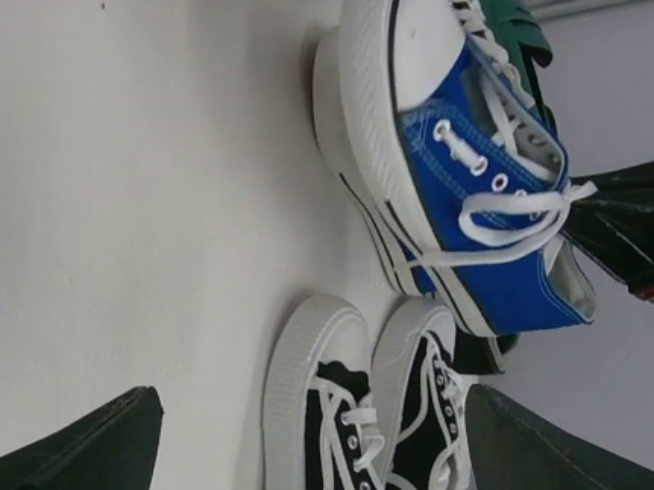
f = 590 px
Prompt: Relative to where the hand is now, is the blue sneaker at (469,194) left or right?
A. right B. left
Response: A. right

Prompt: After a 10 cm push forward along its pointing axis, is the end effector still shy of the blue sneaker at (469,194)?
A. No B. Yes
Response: B. Yes

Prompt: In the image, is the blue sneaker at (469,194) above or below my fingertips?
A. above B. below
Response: A. above

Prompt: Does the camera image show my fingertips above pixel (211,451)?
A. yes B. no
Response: A. yes

